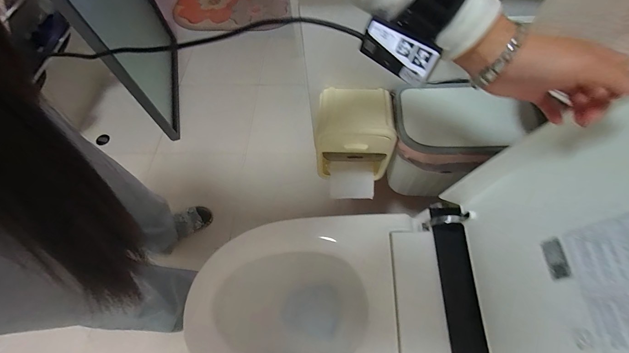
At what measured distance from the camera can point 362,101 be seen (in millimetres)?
584

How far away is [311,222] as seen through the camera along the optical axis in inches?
24.58

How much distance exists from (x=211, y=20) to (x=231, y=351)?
5.354ft

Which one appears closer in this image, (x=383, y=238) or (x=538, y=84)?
(x=538, y=84)

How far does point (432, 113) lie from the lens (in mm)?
531

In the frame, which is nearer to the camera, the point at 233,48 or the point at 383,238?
the point at 383,238

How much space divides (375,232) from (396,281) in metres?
0.103

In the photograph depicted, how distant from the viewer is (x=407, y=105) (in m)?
0.548

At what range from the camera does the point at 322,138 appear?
58.1 cm

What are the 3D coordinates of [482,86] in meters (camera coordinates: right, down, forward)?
(0.163, -0.087, 0.276)

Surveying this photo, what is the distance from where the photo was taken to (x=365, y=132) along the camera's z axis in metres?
0.550

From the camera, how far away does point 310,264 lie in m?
0.776

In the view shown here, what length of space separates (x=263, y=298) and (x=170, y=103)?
40.26 inches

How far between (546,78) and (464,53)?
0.070m

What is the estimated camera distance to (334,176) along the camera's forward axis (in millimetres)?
707

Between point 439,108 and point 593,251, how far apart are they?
31.7 cm

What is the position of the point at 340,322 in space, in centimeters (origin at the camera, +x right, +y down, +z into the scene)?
(6.6, 36.9, 71.6)

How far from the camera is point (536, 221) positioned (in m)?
0.443

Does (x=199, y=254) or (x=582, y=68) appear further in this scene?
(x=199, y=254)

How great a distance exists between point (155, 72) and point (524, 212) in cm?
142.9

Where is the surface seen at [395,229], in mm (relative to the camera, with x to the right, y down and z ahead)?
(169, 111, 588)

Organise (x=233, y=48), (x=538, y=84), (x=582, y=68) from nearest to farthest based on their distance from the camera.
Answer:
(x=582, y=68), (x=538, y=84), (x=233, y=48)

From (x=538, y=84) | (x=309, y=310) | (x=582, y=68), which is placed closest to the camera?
(x=582, y=68)
